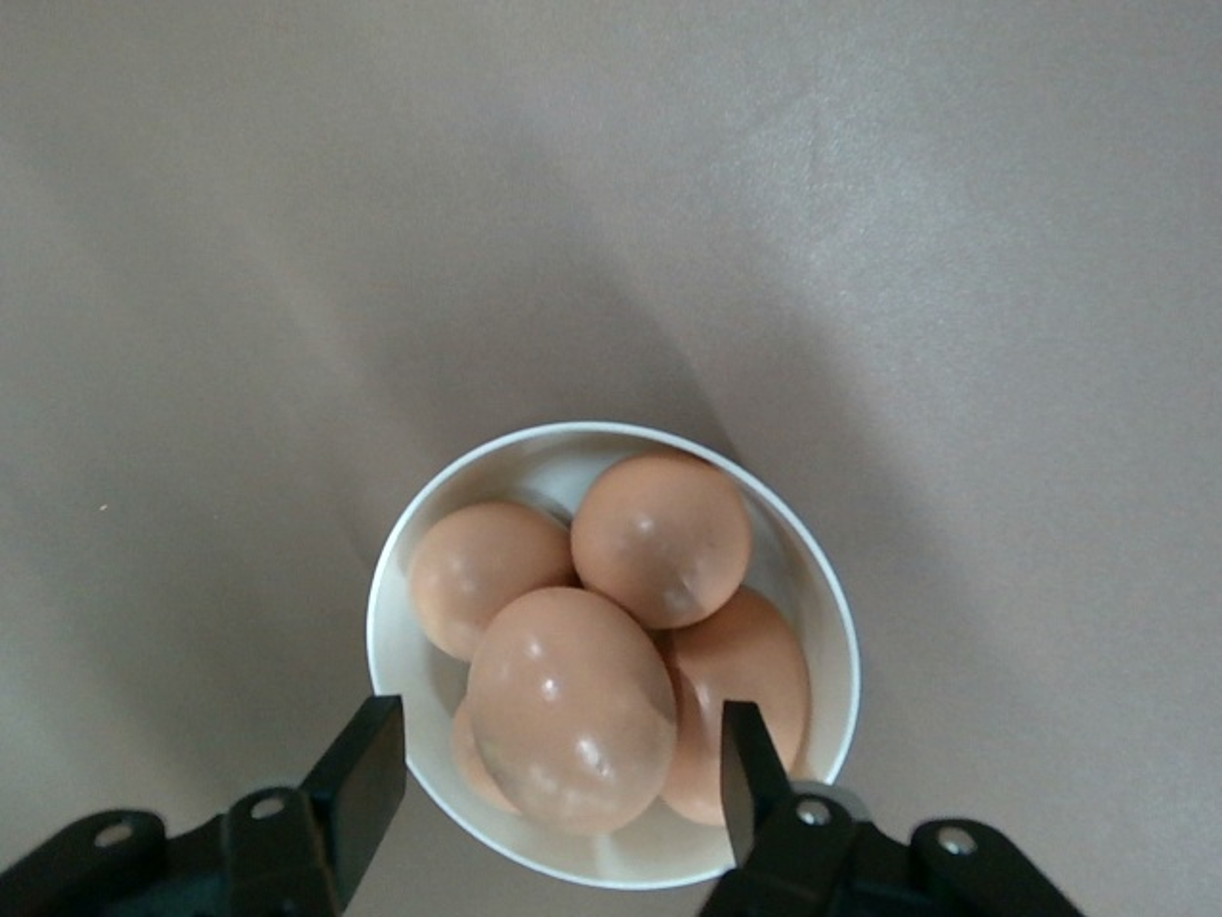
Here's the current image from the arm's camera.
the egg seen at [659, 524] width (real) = 4.0 cm.
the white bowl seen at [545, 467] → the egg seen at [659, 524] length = 4.1 cm.
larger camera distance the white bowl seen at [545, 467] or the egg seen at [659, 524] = The white bowl.
